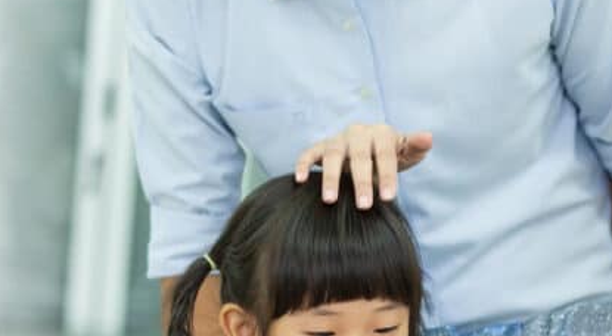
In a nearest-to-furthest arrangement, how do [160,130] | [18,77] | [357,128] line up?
[357,128]
[160,130]
[18,77]

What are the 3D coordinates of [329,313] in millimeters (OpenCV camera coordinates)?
(24, 150, 1648)

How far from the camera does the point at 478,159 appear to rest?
73.4 inches

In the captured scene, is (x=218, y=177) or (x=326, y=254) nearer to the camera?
(x=326, y=254)

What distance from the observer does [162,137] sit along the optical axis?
1.99 metres

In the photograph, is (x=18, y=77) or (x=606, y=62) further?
(x=18, y=77)

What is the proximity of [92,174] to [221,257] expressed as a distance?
3124 millimetres

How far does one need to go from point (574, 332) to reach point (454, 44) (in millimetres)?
354

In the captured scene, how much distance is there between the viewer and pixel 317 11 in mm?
1864

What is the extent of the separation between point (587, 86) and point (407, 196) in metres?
0.25

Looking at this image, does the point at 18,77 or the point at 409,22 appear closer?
the point at 409,22

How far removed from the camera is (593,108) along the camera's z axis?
1.89 meters

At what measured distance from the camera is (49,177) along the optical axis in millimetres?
4933

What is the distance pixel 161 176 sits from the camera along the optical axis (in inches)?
78.0

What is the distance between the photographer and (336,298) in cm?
165

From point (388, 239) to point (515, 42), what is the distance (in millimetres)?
307

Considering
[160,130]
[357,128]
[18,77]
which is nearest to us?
[357,128]

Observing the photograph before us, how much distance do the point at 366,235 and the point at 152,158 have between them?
0.43 m

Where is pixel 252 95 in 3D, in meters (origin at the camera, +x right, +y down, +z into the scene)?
(-0.06, -0.09, 1.89)

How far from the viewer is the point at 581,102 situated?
1.90 metres

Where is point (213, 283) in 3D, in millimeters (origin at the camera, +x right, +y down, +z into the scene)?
(-108, 134, 1839)

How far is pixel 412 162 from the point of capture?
1.69 m

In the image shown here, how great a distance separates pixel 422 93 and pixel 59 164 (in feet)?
10.5
